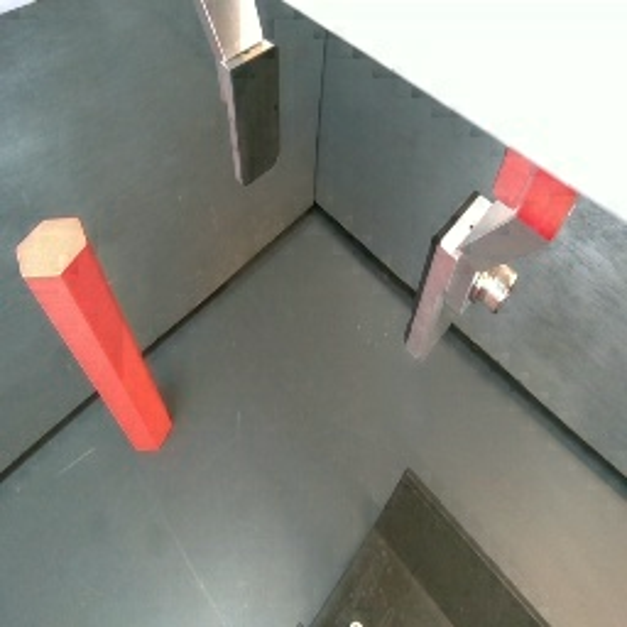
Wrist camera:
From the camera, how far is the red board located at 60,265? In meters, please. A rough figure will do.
Maybe 0.18 meters.
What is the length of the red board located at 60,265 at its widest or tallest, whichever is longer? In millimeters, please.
Estimated 150 millimeters.
